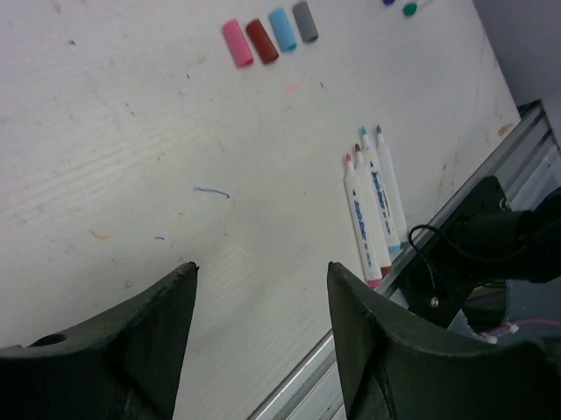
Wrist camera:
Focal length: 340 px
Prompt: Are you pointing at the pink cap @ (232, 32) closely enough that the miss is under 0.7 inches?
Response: No

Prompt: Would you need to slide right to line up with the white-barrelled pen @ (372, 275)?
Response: Yes

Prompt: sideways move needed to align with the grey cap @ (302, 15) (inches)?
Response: right by 0.9

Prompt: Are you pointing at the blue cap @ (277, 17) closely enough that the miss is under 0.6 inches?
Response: No

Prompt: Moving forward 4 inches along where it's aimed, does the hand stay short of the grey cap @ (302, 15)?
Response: Yes

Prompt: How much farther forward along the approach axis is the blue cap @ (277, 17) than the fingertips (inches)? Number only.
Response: 8.1

